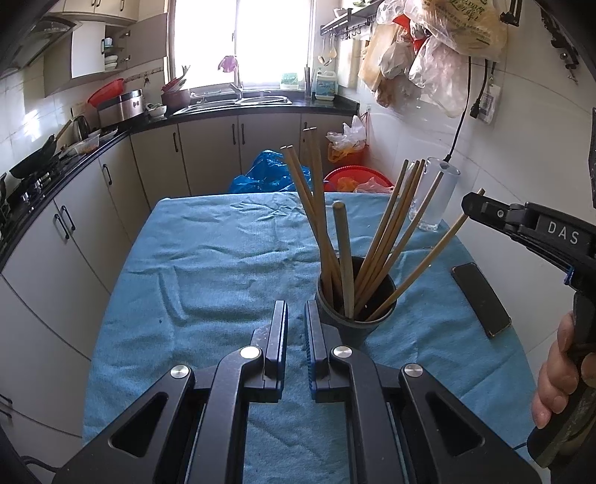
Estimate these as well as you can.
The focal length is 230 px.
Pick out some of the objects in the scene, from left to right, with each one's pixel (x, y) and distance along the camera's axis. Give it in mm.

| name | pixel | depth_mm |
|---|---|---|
| blue plastic bag | [269, 172] | 835 |
| stainless steel sink | [269, 99] | 1296 |
| wooden chopstick | [319, 207] | 177 |
| black cup | [353, 333] | 207 |
| white plastic bag | [354, 135] | 1050 |
| wooden chopstick | [370, 290] | 229 |
| white plastic bag | [371, 186] | 882 |
| wooden chopstick | [381, 229] | 227 |
| wooden chopstick | [388, 239] | 221 |
| wooden chopstick | [425, 263] | 177 |
| clear glass pitcher | [430, 221] | 458 |
| black smartphone | [469, 293] | 327 |

